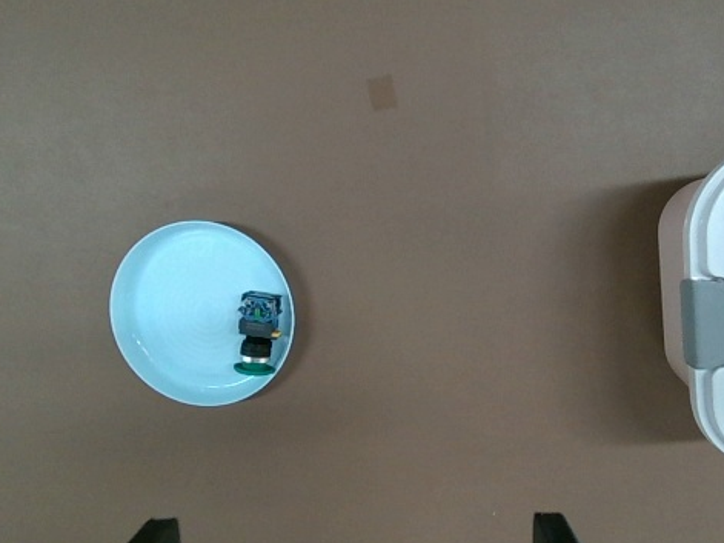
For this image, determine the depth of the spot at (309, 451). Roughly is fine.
61 cm
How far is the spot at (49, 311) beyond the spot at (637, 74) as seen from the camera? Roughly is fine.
10 cm
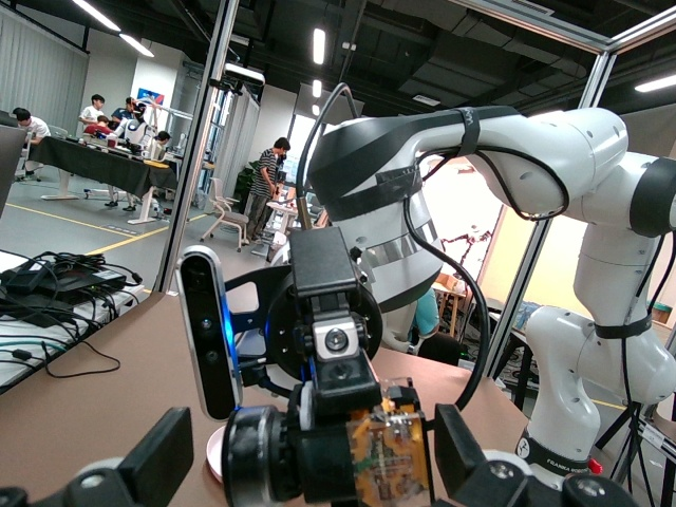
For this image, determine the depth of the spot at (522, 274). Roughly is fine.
139 cm
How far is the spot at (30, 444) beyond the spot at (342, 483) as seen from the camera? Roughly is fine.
46 cm
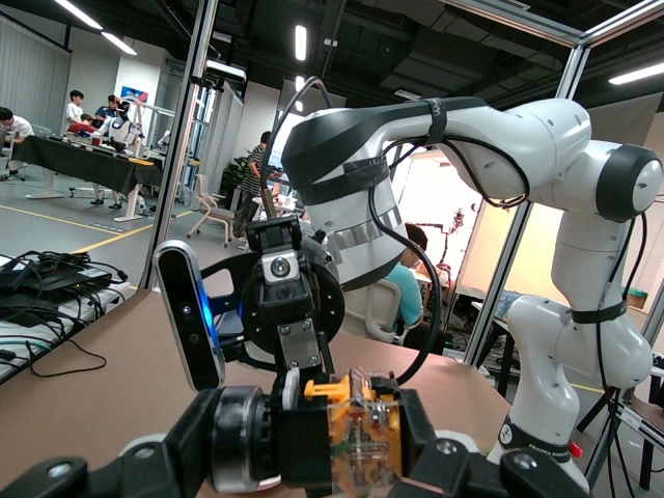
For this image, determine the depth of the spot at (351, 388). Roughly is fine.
14 cm
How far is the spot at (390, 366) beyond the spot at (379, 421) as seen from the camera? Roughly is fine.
117 cm
